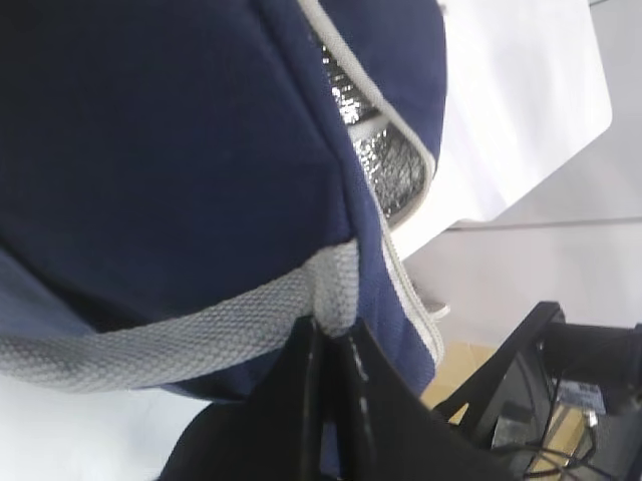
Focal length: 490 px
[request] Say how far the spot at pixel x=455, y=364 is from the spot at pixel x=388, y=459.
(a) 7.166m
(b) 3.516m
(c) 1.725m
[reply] (c)
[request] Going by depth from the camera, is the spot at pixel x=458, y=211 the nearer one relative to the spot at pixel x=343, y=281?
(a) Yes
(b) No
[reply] (b)
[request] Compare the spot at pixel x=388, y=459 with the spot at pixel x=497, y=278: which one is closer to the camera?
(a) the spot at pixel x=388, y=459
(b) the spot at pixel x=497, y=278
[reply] (a)
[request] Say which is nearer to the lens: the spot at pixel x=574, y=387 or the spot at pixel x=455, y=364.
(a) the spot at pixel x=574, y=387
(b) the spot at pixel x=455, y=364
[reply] (a)
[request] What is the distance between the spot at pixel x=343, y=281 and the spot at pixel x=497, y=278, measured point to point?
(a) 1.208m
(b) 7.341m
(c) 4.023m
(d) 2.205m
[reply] (a)
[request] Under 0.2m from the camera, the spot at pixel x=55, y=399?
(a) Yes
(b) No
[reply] (b)
